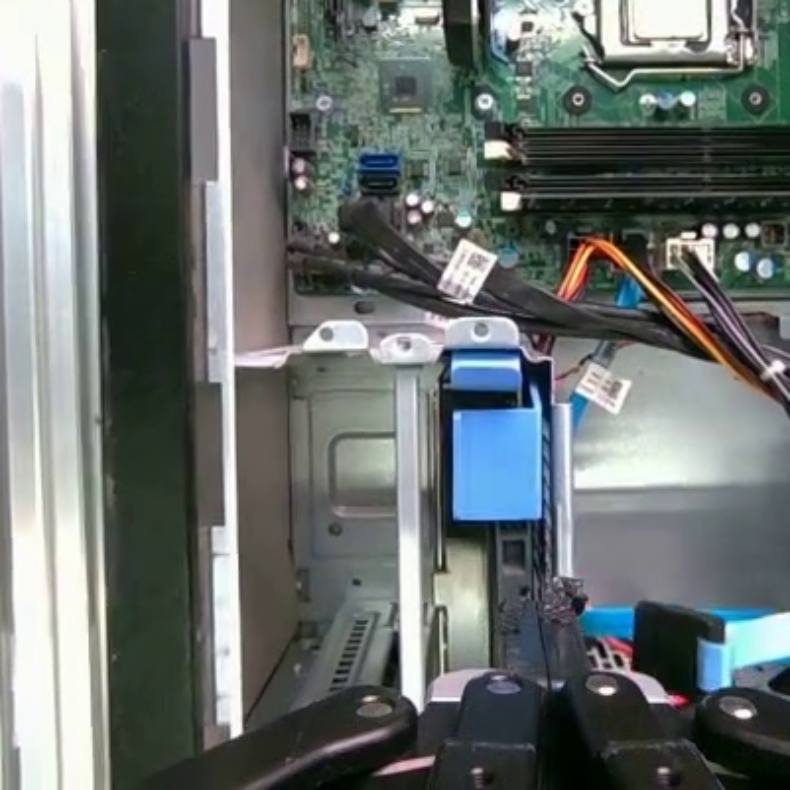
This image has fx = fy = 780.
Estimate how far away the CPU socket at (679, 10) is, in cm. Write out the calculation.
Physical size ≈ 7.3 cm
Opposite edges: (576, 13), (751, 8)
Size in the image = √((751 - 576)² + (13 - 8)²) = 175 px
Distance from the camera = focal length · physical size / size in the image = 780 · 7.3 / 175 = 32.5 cm
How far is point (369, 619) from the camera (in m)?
0.315
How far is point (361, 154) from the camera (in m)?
0.314
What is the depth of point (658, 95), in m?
0.323
